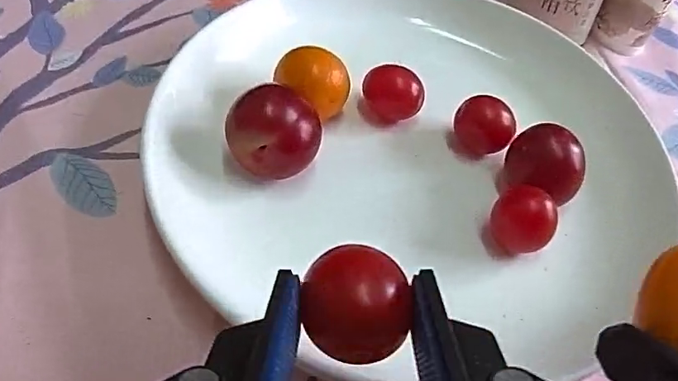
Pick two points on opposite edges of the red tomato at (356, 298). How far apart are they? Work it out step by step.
Physical span ≈ 2.9 cm
Edges: (356, 244), (356, 363)
Span in the image = 363 − 244 = 119 px
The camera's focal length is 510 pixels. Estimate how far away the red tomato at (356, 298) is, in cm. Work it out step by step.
Depth = focal length × physical span ÷ span in the image = 510 × 2.9 ÷ 119 = 12.4 cm
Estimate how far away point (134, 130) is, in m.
0.242
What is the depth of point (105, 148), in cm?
23.1
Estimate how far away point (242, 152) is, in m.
0.208
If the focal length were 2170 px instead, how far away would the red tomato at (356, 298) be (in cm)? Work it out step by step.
Depth = focal length × physical span ÷ span in the image = 2170 × 2.9 ÷ 119 = 52.9 cm
